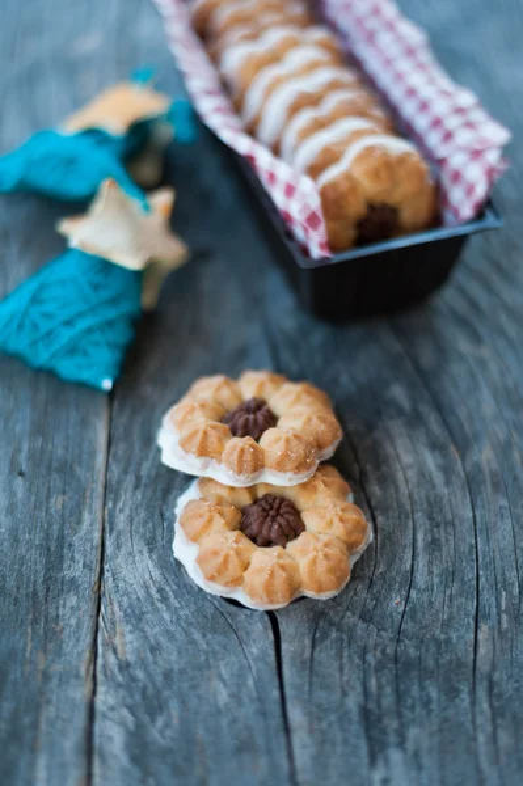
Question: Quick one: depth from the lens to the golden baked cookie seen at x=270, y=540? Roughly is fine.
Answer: 374 mm

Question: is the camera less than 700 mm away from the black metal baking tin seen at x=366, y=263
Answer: yes

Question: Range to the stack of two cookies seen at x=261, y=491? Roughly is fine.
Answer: 386 mm

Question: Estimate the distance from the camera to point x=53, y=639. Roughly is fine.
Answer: 370 mm

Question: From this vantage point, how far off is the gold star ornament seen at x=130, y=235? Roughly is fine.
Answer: 441 mm

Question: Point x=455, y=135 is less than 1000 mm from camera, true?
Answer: yes

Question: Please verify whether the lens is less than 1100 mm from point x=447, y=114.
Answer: yes

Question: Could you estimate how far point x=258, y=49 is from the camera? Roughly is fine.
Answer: 482 mm

